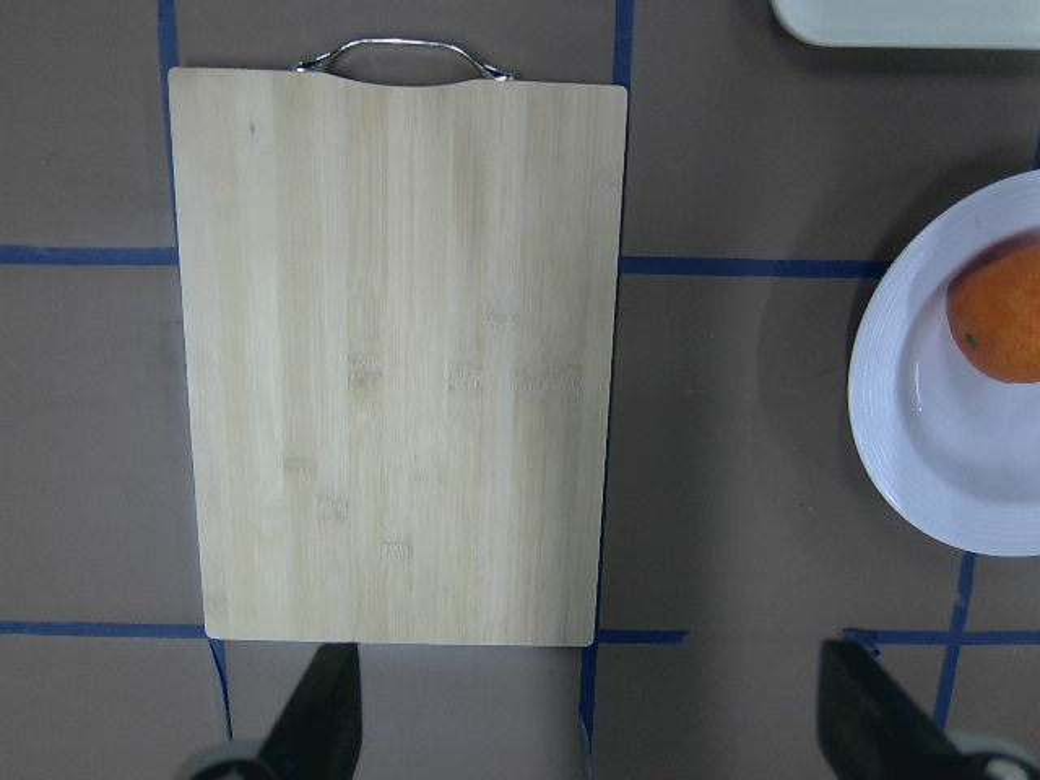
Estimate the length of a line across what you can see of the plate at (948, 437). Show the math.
True span ~ 18.8 cm
Edge pixels: (944, 215), (944, 541)
Apparent span = 541 - 215 = 326 px
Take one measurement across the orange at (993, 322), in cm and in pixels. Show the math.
True span ~ 6.3 cm
Edge pixels: (993, 259), (993, 377)
Apparent span = 377 - 259 = 118 px
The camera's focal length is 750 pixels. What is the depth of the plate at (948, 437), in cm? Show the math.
Depth = focal length * true span / apparent span = 750 * 18.8 / 326 = 43.3 cm
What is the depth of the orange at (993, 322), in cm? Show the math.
Depth = focal length * true span / apparent span = 750 * 6.3 / 118 = 40.0 cm
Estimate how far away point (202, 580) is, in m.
0.462
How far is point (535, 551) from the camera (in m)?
0.463
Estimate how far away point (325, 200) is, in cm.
41.3
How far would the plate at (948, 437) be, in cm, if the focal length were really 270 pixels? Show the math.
Depth = focal length * true span / apparent span = 270 * 18.8 / 326 = 15.6 cm
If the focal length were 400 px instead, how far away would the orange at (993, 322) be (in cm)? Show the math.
Depth = focal length * true span / apparent span = 400 * 6.3 / 118 = 21.4 cm
